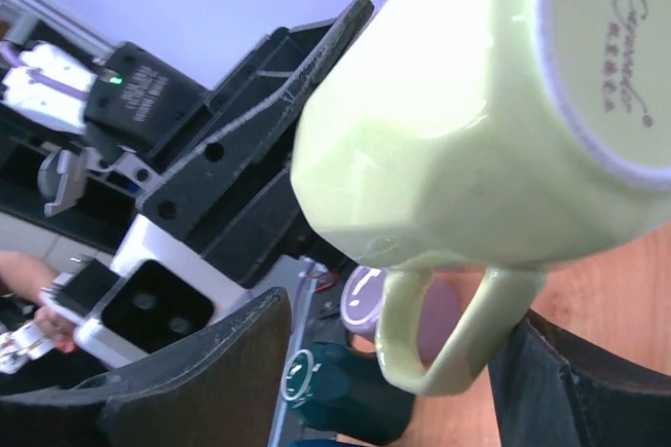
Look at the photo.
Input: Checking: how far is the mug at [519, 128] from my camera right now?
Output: About 6.8 centimetres.
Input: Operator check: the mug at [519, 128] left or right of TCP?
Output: Right.
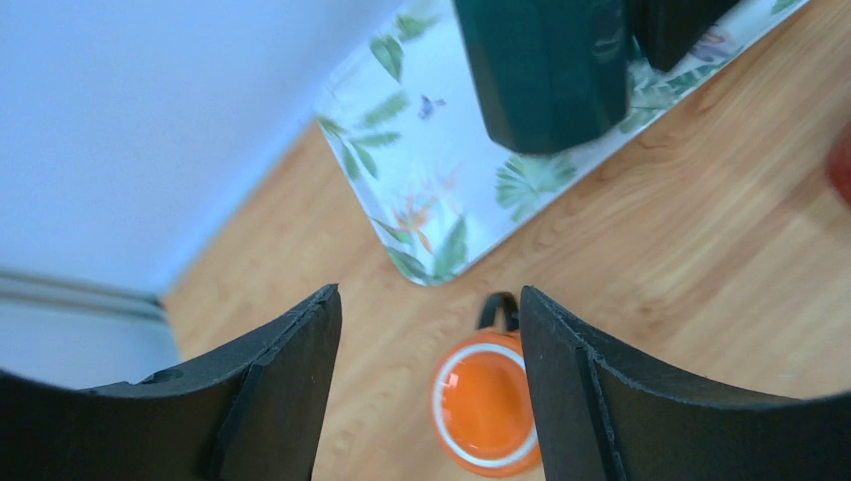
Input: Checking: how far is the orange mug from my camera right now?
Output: About 25.3 centimetres.
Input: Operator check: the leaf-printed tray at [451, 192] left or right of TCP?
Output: Right.
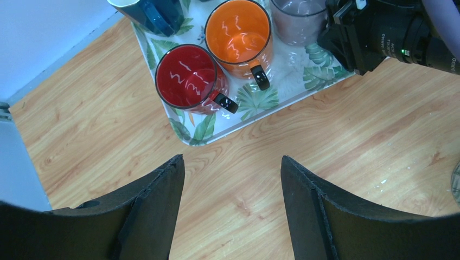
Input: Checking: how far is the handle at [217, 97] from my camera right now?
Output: About 30.7 centimetres.
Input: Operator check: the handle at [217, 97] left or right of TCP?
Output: Left.
